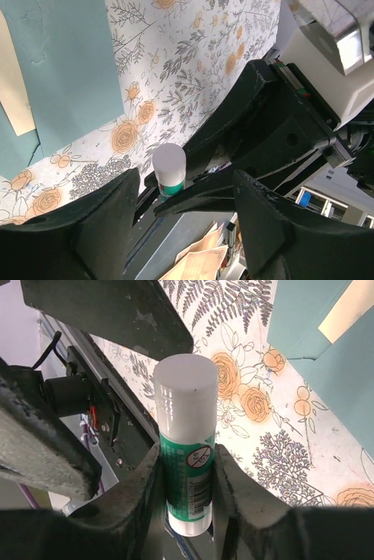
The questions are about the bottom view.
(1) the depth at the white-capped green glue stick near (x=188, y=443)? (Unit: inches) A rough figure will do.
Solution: 4
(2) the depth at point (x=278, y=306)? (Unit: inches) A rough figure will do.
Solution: 9
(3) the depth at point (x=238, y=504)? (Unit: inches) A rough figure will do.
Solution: 3
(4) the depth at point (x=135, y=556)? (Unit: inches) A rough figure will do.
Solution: 3
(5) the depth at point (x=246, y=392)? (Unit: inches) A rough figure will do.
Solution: 10
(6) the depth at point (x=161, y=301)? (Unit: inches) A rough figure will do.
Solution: 4
